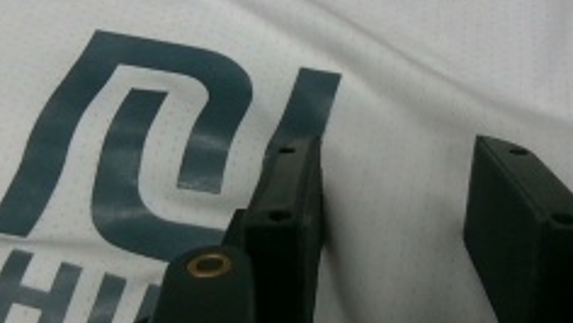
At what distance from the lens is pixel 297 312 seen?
7.5 centimetres

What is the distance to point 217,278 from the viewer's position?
6.7cm

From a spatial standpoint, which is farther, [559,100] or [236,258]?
[559,100]

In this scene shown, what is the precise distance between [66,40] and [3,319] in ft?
0.236

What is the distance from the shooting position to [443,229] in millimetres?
95

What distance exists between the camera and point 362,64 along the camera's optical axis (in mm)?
134

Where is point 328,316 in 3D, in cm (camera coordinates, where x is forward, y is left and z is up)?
(9.1, -0.8, -2.7)

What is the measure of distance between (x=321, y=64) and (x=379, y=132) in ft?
0.081

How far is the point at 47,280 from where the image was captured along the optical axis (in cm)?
11.4

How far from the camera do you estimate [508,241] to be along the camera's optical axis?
0.253 ft

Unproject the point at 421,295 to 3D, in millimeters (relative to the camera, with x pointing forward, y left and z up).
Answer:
(90, -24, -23)

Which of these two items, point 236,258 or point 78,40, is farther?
point 78,40

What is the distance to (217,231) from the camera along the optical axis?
0.100m

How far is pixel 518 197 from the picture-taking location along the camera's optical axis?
7.4 cm

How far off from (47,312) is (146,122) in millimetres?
46

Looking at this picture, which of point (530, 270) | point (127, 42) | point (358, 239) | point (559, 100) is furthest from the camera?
point (127, 42)

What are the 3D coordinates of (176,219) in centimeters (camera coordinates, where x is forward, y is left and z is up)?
(11.3, 2.3, -1.2)

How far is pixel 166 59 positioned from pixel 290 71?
0.105 ft

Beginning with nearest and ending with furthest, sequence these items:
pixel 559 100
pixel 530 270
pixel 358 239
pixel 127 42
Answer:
pixel 530 270 → pixel 358 239 → pixel 559 100 → pixel 127 42

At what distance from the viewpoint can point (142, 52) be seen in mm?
141

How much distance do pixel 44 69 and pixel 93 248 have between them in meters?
0.053
